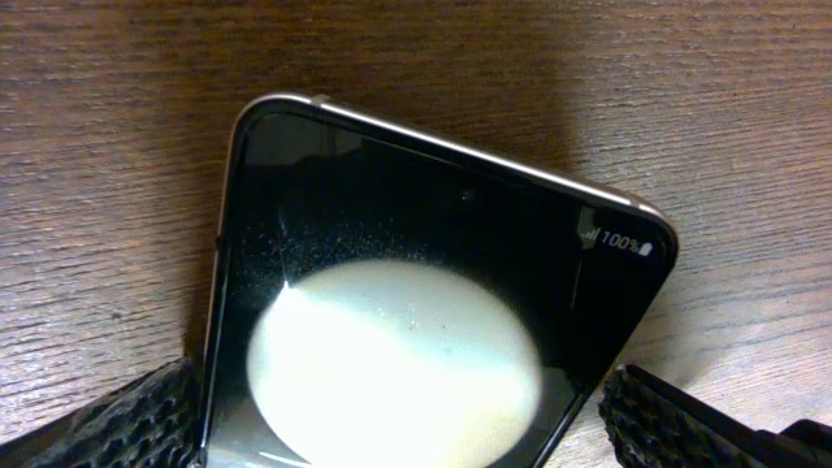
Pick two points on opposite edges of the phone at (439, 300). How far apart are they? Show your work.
Real size: about 8.1 cm
Edge pixels: (214, 275), (637, 322)
Apparent size = sqrt((637 - 214)^2 + (322 - 275)^2) = 426 px
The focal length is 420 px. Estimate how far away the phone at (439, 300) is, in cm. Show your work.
Distance from the camera = focal length * real size / apparent size = 420 * 8.1 / 426 = 8.0 cm
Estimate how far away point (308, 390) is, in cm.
8.7
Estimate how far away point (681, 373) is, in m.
0.16
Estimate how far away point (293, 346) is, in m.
0.08
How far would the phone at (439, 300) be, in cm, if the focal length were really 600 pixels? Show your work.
Distance from the camera = focal length * real size / apparent size = 600 * 8.1 / 426 = 11.4 cm
